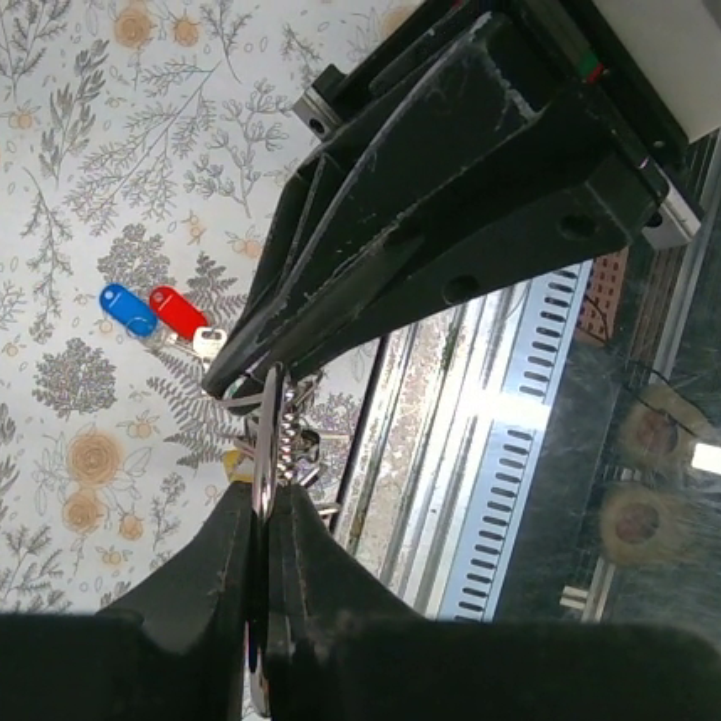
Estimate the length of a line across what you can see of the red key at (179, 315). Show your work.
Actual span: about 4.5 cm
Edge pixels: (150, 291), (199, 331)
Span in the image = sqrt((199 - 150)^2 + (331 - 291)^2) = 63 px
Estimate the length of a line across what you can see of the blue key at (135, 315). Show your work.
Actual span: about 5.0 cm
Edge pixels: (102, 288), (154, 331)
Span in the image = sqrt((154 - 102)^2 + (331 - 288)^2) = 67 px
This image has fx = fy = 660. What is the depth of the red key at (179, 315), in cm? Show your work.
Depth = focal length * actual span / span in the image = 660 * 4.5 / 63 = 47.1 cm
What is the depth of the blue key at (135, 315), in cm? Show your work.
Depth = focal length * actual span / span in the image = 660 * 5.0 / 67 = 49.3 cm
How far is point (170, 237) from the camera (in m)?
0.482
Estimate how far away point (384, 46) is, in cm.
17.5
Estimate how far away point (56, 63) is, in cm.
48.0
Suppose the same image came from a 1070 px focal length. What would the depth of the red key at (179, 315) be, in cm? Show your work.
Depth = focal length * actual span / span in the image = 1070 * 4.5 / 63 = 76.4 cm
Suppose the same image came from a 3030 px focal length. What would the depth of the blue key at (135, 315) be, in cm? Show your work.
Depth = focal length * actual span / span in the image = 3030 * 5.0 / 67 = 226.1 cm
